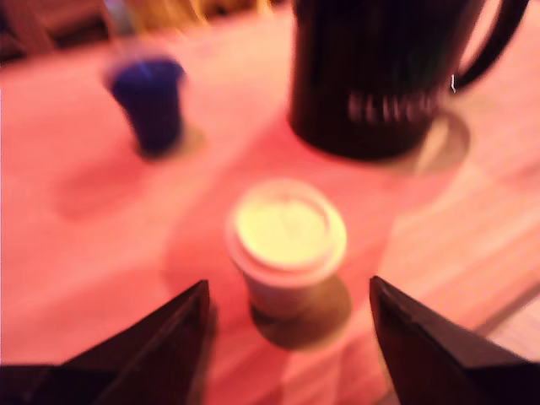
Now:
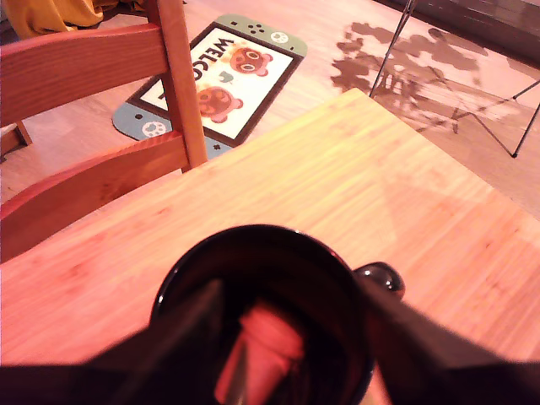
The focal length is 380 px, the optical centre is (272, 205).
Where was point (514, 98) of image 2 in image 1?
out of view
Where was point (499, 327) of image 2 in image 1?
out of view
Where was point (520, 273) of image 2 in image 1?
out of view
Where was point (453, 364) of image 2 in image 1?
on the gripper
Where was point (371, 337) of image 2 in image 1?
on the gripper
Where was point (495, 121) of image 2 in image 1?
out of view
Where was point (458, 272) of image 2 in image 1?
out of view
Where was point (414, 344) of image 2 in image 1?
on the gripper
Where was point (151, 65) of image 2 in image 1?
out of view
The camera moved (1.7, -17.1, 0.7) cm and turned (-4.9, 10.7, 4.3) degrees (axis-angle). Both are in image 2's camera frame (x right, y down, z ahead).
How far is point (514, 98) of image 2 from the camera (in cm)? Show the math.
Same point in image 1: out of view, so can't triangulate
Estimated depth ~ 176.8 cm
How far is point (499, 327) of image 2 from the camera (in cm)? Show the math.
Same point in image 1: out of view, so can't triangulate
Estimated depth ~ 25.2 cm
